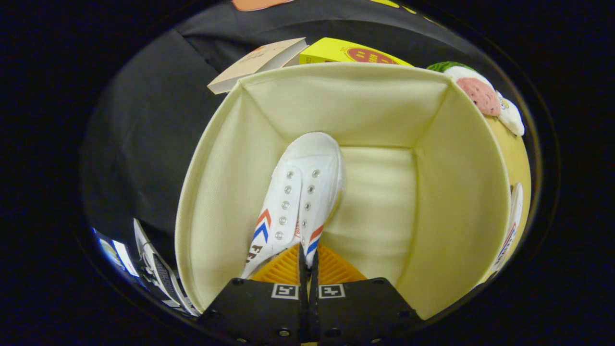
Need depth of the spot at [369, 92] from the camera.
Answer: About 100 millimetres.
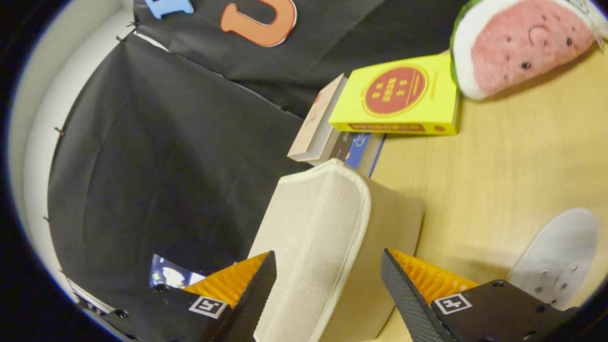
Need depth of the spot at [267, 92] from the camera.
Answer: About 930 millimetres.
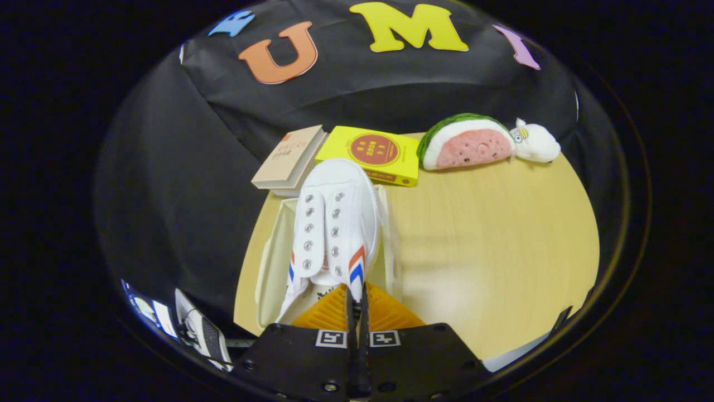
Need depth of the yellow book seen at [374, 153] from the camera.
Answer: About 451 millimetres.
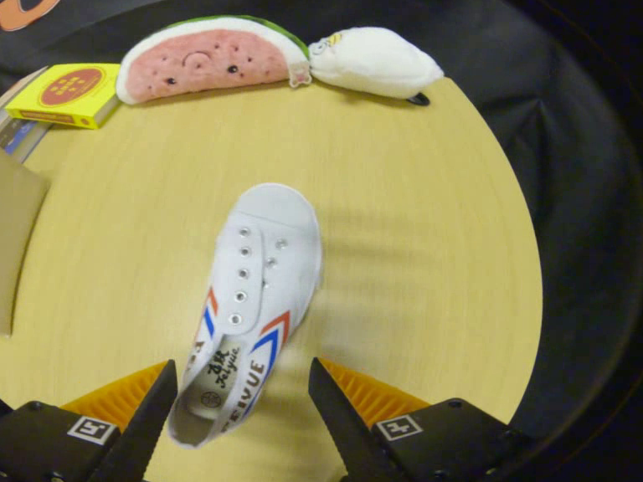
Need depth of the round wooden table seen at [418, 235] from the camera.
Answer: About 256 millimetres.
